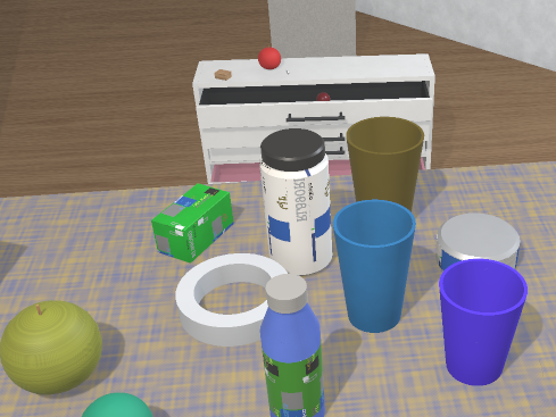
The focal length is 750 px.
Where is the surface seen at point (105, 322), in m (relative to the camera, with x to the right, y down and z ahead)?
(-0.165, 0.109, 0.741)

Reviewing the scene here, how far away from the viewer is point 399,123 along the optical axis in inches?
31.99

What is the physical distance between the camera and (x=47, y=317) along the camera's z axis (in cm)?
64.0

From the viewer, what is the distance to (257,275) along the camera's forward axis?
76.2 centimetres

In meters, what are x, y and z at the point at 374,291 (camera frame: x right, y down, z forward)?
(0.086, 0.074, 0.660)

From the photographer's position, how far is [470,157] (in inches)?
101.80

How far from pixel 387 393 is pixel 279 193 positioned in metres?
0.213

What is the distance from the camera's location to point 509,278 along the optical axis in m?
0.617

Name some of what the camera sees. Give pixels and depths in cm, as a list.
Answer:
- cup (384, 168): 76.2 cm
- bottle (292, 356): 55.8 cm

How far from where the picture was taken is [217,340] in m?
0.696

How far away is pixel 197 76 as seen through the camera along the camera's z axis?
2222mm

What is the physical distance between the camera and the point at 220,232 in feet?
2.757

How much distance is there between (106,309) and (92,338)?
10.7 centimetres

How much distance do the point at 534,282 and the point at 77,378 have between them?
1.445ft
